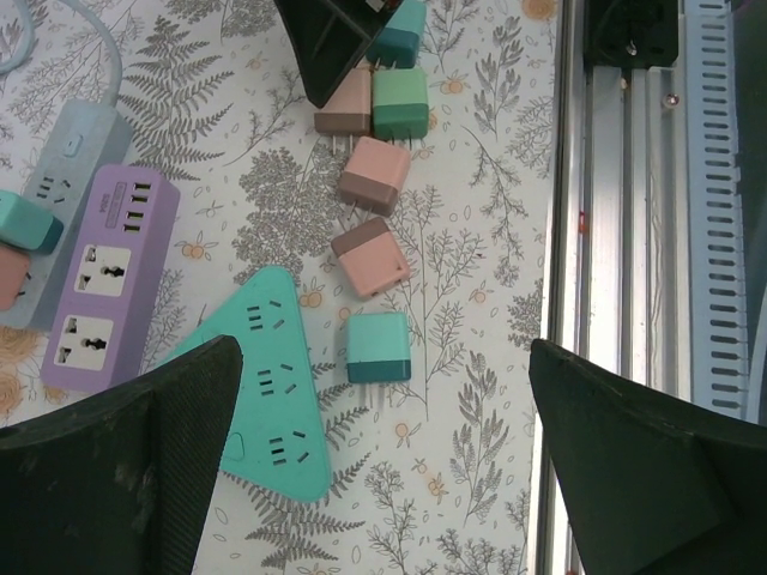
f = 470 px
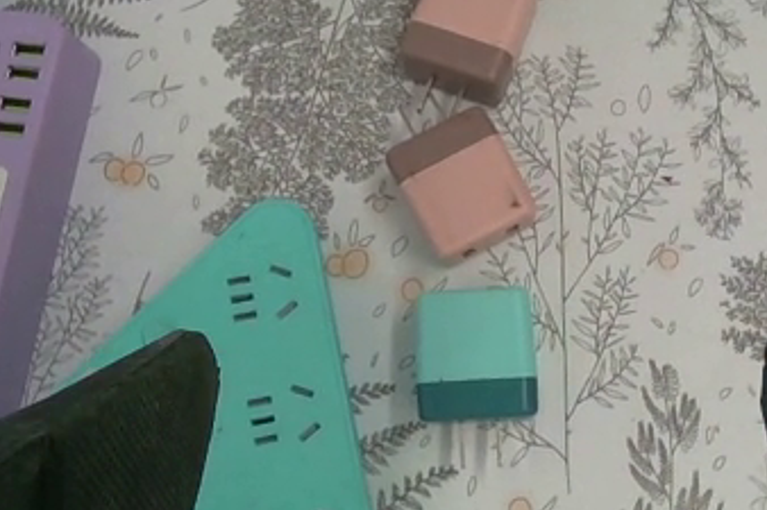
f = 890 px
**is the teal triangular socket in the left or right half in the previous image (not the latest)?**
left

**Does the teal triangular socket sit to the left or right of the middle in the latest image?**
left

